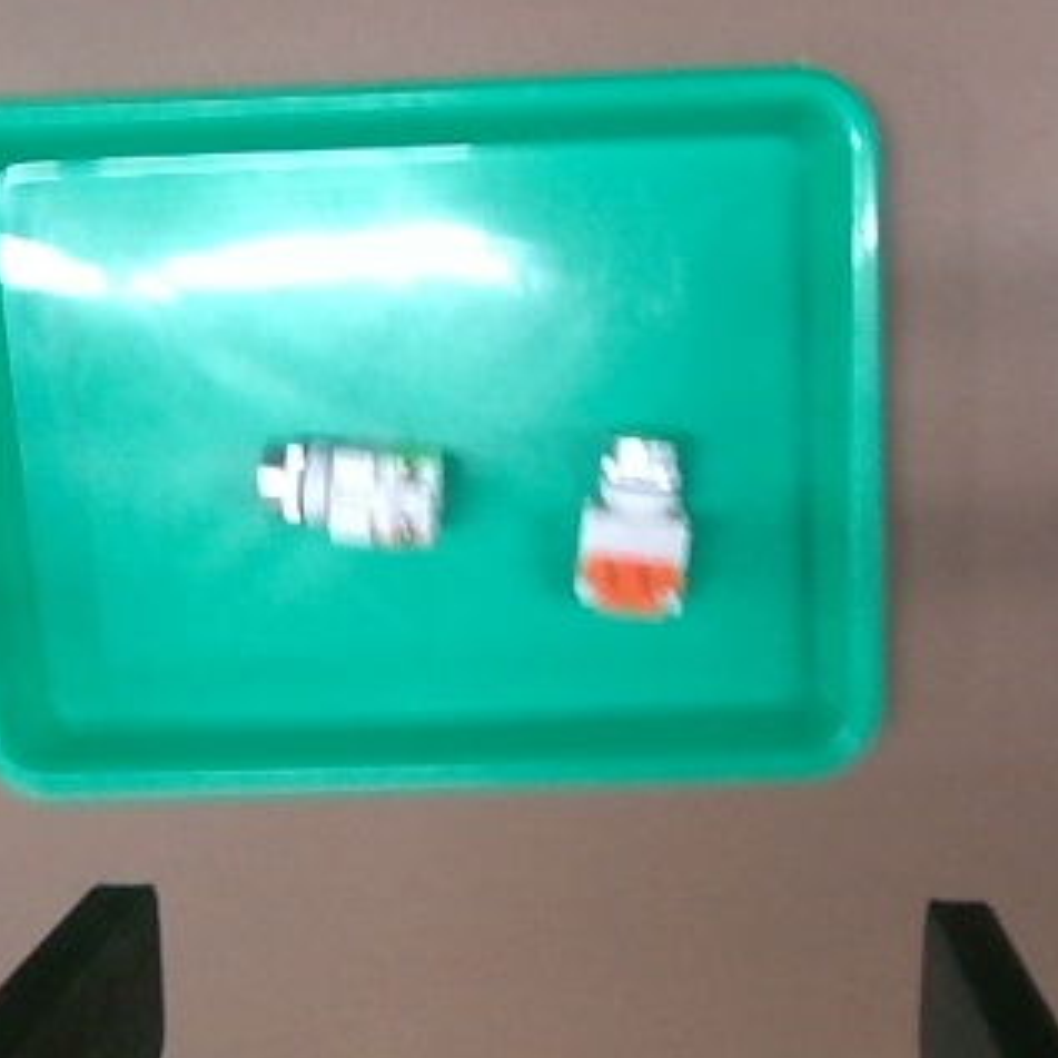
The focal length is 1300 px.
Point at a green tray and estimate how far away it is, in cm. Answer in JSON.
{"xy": [505, 272], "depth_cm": 46.9}
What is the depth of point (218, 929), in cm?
51.2
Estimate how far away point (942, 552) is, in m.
0.49
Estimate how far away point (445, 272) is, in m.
0.47
